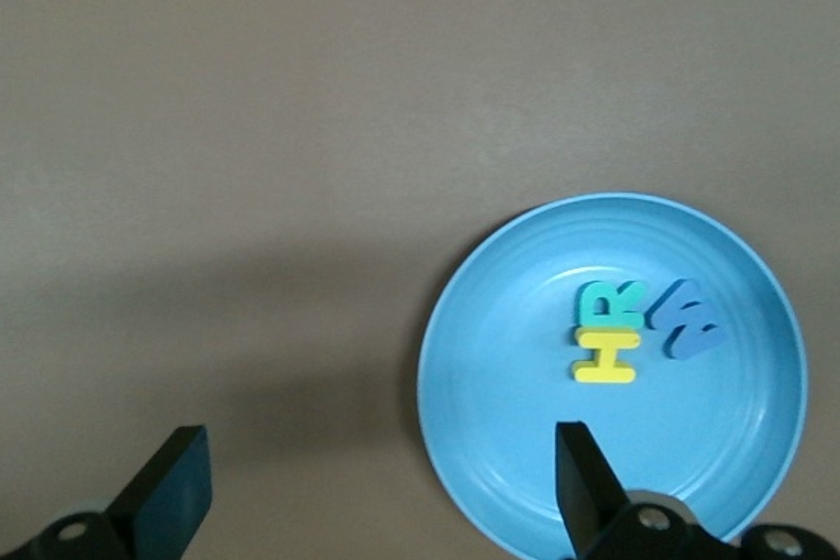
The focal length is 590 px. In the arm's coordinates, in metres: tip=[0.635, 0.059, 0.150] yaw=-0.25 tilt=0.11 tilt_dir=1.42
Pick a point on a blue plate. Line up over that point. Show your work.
Blue plate: at (702, 430)
Where the gripper would land: (402, 325)
Error right in the image ≈ 0.161 m
Error up in the image ≈ -0.058 m
Image right, in the arm's axes = (cos(yaw), sin(yaw)) = (cos(-0.25), sin(-0.25)) = (0.969, -0.247)
Image up, in the arm's axes = (-sin(yaw), cos(yaw)) = (0.247, 0.969)
Move = error right × image right + error up × image up = 0.161 × (0.969, -0.247) + (-0.058) × (0.247, 0.969) = (0.142, -0.096) m
Target = tip + move = (0.635, 0.059) + (0.142, -0.096) = (0.777, -0.037) m
Distance to move = √(0.142² + (-0.096)²) = 0.171 m
Already lined up (within 0.02 m)? 0.171 ≥ 0.02, so no
